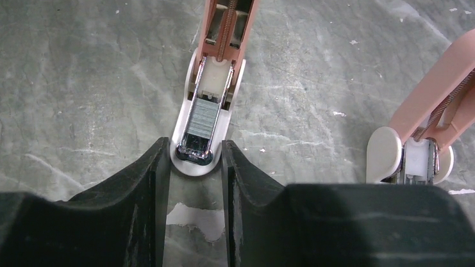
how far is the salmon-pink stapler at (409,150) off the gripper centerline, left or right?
Right by 104 mm

